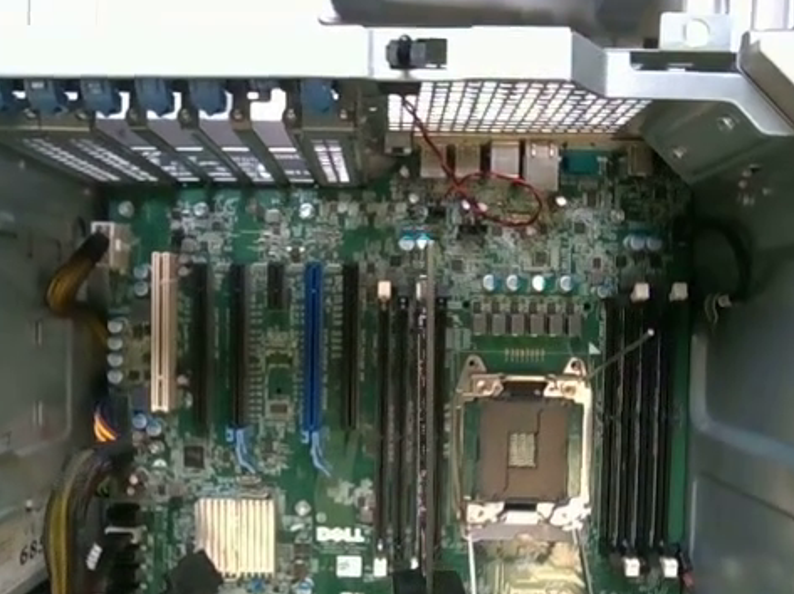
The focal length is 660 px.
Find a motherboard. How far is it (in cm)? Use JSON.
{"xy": [373, 380], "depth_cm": 36.8}
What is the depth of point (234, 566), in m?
0.364
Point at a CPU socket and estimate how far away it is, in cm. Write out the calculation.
Pixel: (522, 427)
Edge pixels: (522, 375), (522, 534)
Span in the image = 534 − 375 = 159 px
Physical span ≈ 8.7 cm
Distance from the camera = focal length × physical span / span in the image = 660 × 8.7 / 159 = 36.1 cm
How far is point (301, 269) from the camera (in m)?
0.367
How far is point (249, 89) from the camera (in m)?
0.254
